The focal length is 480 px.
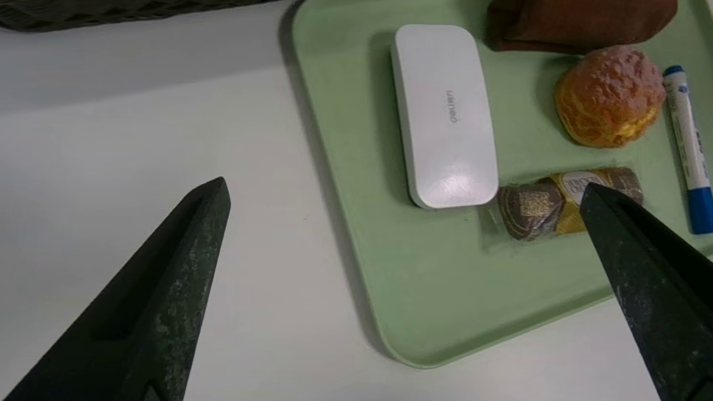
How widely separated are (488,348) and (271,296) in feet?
0.506

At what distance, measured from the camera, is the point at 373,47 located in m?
0.349

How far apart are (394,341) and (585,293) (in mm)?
154

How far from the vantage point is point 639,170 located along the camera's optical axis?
38.4cm

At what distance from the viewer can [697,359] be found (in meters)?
0.078

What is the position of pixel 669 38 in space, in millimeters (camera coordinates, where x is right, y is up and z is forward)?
(282, 146, 421)

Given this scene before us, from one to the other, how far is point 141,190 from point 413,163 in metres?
0.171

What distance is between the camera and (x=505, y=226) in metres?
0.323

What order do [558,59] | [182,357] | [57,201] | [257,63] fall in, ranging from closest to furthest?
[182,357]
[57,201]
[257,63]
[558,59]

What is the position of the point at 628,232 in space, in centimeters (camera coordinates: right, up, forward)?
(5.8, -0.7, 10.0)

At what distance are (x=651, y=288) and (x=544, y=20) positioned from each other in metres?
0.288

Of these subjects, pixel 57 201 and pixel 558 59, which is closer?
pixel 57 201

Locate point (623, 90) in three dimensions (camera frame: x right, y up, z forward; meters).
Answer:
(0.187, 0.077, 0.327)

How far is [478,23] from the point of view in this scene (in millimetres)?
374

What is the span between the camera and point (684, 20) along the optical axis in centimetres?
43.0

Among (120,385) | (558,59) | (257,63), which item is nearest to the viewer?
(120,385)

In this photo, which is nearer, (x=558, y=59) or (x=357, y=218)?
(x=357, y=218)

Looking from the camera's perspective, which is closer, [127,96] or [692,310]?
[692,310]

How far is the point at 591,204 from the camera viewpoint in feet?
0.390

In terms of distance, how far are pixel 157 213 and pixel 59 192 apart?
0.183 feet

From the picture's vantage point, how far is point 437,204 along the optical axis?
31.1cm

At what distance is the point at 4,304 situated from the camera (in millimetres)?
266

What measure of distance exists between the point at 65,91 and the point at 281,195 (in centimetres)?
14.6
